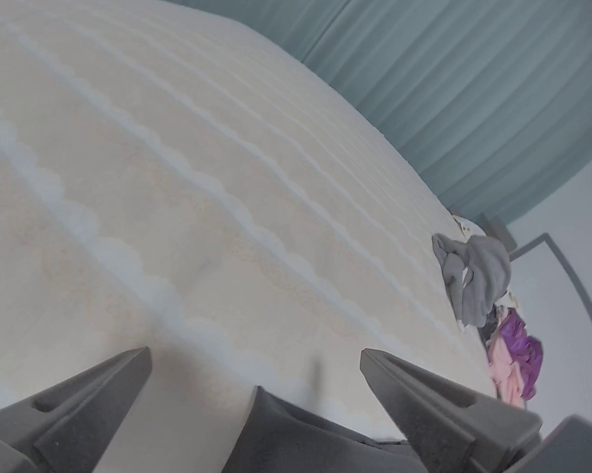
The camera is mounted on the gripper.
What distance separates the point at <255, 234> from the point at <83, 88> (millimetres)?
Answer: 180 mm.
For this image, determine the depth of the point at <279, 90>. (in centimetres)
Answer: 38.2 cm.
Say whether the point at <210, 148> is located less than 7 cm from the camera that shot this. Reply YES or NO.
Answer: NO.
